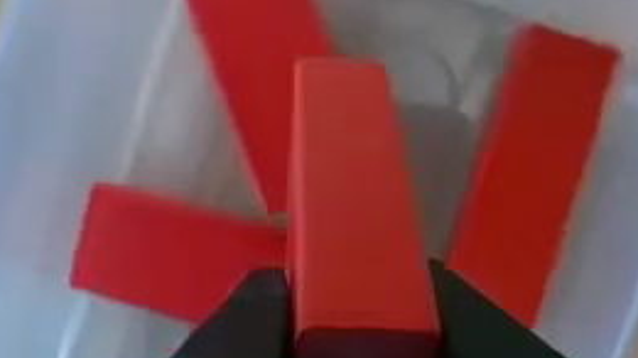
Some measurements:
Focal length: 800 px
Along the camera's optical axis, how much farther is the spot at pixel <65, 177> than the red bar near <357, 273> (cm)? 13.6 centimeters
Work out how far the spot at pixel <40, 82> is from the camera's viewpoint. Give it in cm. 22.2 centimeters
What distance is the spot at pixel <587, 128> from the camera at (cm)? 19.6 centimeters
